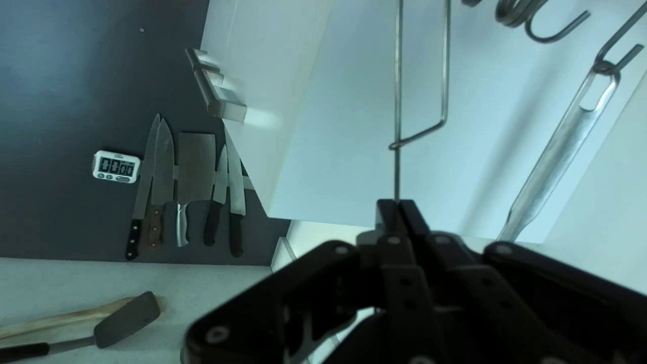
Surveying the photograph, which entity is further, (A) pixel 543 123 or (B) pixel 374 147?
(A) pixel 543 123

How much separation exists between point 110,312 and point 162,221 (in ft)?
0.735

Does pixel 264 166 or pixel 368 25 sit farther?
pixel 264 166

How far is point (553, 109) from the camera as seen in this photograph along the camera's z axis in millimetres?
318

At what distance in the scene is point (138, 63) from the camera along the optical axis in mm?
728

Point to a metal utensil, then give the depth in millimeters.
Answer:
[551,167], 255 millimeters

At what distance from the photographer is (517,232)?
278mm

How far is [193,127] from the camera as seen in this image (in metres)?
0.819

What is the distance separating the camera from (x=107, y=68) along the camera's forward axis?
712 millimetres

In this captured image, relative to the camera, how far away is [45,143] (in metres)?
0.725

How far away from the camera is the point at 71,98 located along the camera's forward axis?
0.711m

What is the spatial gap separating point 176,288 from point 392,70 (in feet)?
2.615

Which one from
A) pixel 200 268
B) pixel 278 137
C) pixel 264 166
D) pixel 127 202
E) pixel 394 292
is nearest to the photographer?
pixel 394 292

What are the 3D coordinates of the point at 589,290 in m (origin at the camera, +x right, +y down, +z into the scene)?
(0.070, 0.029, 0.100)

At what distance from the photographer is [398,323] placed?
80mm

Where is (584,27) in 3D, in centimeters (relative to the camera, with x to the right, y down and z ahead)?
(19.8, -12.0, 28.6)

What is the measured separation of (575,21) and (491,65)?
72 millimetres

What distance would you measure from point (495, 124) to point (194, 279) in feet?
2.658
